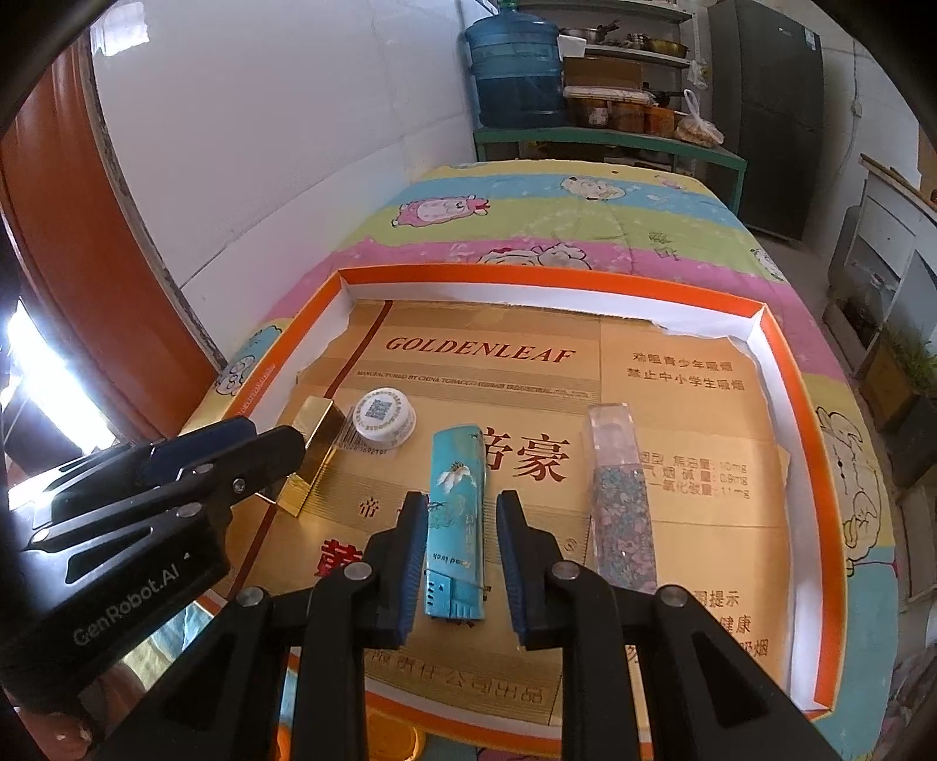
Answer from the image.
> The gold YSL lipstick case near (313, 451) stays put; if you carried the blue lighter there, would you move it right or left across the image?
Left.
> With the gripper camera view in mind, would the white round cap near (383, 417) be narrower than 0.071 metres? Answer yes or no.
Yes.
